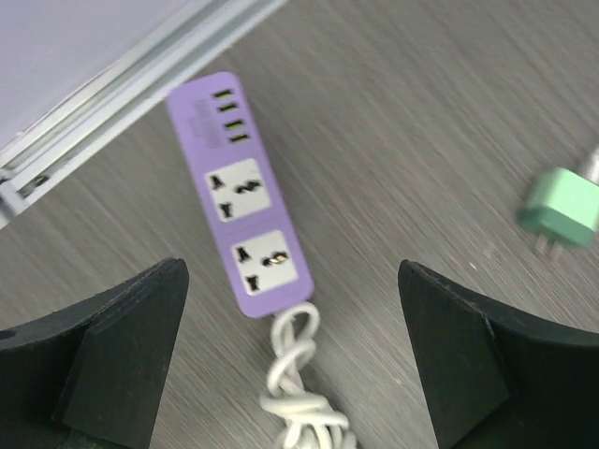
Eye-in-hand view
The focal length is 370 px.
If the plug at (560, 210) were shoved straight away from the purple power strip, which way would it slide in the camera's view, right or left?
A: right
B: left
A
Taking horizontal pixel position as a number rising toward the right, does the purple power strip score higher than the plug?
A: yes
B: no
B
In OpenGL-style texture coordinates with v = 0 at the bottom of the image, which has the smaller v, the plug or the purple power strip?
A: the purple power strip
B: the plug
B
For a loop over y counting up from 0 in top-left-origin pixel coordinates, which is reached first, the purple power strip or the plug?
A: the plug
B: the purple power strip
B
